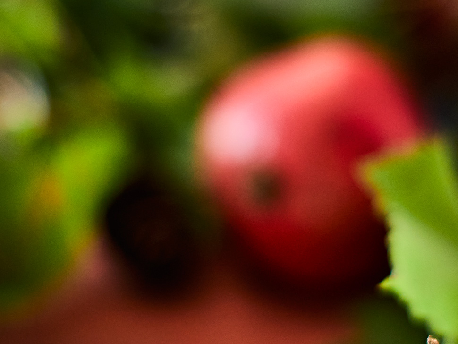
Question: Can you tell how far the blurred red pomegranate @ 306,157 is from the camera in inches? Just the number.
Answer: 19.3

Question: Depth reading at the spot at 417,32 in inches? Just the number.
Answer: 26.5

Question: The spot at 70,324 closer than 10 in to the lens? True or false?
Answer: false

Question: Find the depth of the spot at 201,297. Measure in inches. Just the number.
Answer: 20.3

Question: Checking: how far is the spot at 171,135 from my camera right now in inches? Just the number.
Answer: 21.9

